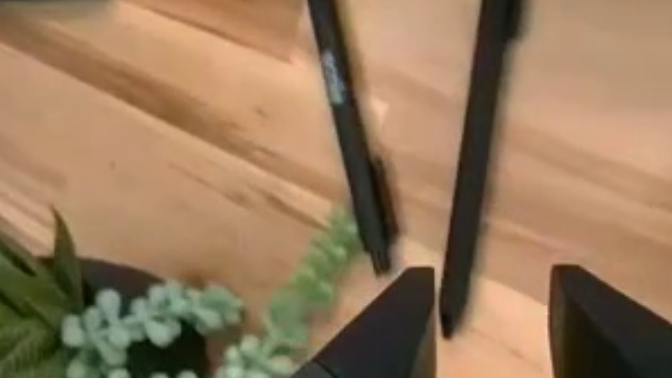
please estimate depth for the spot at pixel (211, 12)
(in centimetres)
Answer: 31 centimetres
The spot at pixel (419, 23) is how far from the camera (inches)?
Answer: 10 inches
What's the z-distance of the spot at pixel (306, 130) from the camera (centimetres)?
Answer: 29 centimetres
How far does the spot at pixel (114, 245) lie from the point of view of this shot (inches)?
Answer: 14 inches
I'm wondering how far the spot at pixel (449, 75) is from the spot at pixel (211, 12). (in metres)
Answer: 0.12 metres
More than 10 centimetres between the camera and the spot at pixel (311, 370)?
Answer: no
